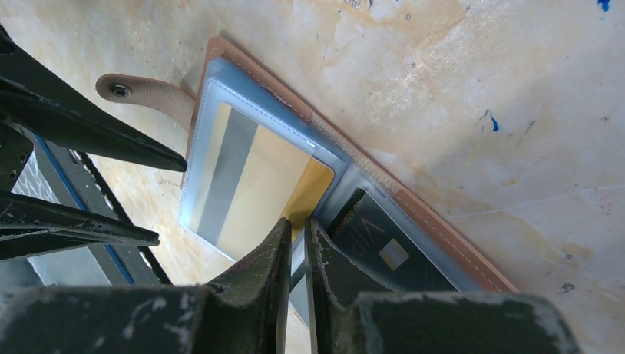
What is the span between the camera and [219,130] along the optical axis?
14.1 cm

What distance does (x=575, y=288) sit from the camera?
0.318 feet

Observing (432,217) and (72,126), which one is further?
(72,126)

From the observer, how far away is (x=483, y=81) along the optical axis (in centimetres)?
9.3

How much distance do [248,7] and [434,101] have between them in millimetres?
82

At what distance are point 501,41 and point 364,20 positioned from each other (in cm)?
4.1

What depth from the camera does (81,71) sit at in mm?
243

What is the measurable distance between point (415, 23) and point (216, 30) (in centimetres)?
9.0

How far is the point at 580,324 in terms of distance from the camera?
0.326 feet

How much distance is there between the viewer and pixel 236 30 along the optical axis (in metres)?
0.139

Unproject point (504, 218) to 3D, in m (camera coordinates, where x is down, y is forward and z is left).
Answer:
(0.013, 0.102, -0.059)

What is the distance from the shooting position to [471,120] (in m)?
0.098

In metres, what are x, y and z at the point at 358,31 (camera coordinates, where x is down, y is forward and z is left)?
(-0.047, 0.109, -0.015)

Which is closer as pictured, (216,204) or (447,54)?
(447,54)

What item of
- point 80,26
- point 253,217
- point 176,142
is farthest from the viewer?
point 80,26

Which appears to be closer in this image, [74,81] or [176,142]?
[176,142]

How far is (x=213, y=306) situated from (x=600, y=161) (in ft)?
0.319

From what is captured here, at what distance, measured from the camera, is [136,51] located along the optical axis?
0.621 ft

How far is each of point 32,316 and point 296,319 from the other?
0.173 meters

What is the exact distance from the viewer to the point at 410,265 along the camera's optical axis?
0.118m

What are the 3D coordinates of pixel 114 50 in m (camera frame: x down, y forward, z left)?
(-0.079, 0.205, 0.125)

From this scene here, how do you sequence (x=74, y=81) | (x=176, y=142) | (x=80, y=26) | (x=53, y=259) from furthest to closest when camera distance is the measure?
(x=53, y=259) → (x=74, y=81) → (x=80, y=26) → (x=176, y=142)

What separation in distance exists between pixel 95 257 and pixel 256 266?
14.49 inches
